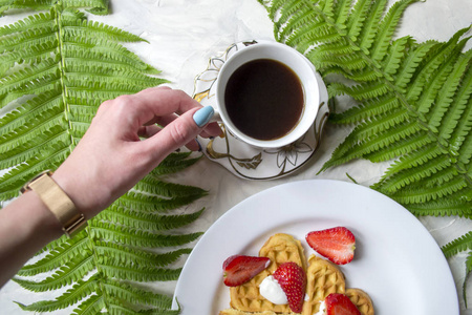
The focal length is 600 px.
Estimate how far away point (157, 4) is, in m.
0.563
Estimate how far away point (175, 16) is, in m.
0.563
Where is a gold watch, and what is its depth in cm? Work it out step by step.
Location: (57, 203)
Edges: (35, 177), (81, 230)
Apparent span = sqrt((81 - 35)^2 + (230 - 177)^2) = 70 px
True span: about 5.1 cm
Distance = focal length * true span / apparent span = 600 * 5.1 / 70 = 43.7 cm
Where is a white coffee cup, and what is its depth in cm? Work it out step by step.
Location: (292, 64)
Edges: (228, 59), (314, 121)
Apparent span = sqrt((314 - 228)^2 + (121 - 59)^2) = 106 px
True span: about 8.9 cm
Distance = focal length * true span / apparent span = 600 * 8.9 / 106 = 50.4 cm
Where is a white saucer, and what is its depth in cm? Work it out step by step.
Location: (245, 152)
Edges: (195, 85), (299, 167)
Apparent span = sqrt((299 - 195)^2 + (167 - 85)^2) = 132 px
True span: about 11.7 cm
Distance = focal length * true span / apparent span = 600 * 11.7 / 132 = 53.2 cm
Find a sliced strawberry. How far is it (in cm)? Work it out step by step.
Location: (334, 244)
Edges: (306, 235), (354, 250)
Apparent span = sqrt((354 - 306)^2 + (250 - 235)^2) = 50 px
True span: about 4.3 cm
Distance = focal length * true span / apparent span = 600 * 4.3 / 50 = 51.6 cm
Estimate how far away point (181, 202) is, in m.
0.532
